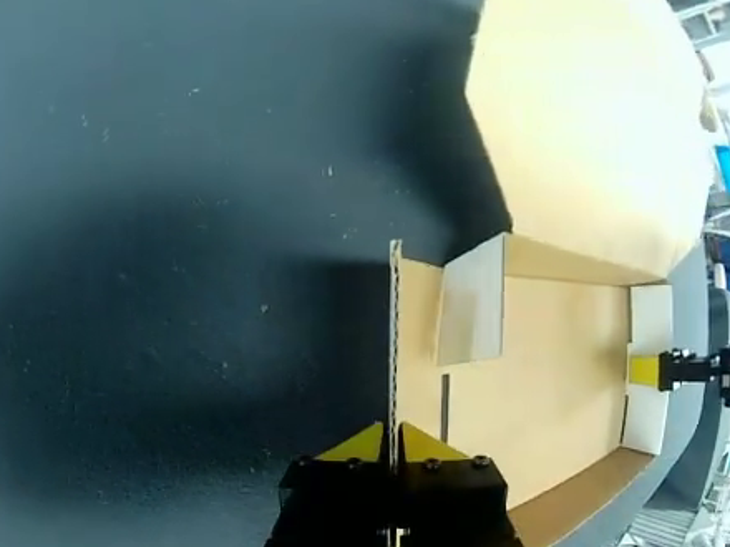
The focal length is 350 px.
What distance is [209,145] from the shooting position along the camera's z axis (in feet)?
0.38

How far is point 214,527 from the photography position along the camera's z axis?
9.9 centimetres

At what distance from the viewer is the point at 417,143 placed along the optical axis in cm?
15.2

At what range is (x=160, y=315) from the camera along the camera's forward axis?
103 millimetres

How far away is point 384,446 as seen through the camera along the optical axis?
89mm

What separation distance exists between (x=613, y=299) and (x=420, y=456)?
0.22 metres

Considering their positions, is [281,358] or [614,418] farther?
[614,418]

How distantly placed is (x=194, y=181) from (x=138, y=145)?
0.096 ft

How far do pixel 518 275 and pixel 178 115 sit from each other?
0.559 feet

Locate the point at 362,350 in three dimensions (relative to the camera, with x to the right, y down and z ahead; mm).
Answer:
(-1, 29, 131)

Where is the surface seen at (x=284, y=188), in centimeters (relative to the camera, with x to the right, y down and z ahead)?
(-3.0, -3.2, 12.6)

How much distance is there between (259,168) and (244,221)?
21 mm

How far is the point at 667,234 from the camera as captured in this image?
17.5cm

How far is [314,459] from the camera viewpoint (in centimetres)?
8.0

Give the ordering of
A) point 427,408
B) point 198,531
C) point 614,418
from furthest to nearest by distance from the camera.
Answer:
point 614,418, point 427,408, point 198,531

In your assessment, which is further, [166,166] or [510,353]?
[510,353]

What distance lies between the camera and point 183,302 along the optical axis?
107mm

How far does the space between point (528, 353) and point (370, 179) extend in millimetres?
118

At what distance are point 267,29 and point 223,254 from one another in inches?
4.20

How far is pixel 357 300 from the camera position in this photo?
133 mm

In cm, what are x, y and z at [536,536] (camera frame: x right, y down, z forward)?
(8.7, 13.4, 12.5)

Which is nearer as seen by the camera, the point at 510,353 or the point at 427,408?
the point at 427,408

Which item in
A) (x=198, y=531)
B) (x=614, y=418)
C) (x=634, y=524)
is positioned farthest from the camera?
(x=634, y=524)
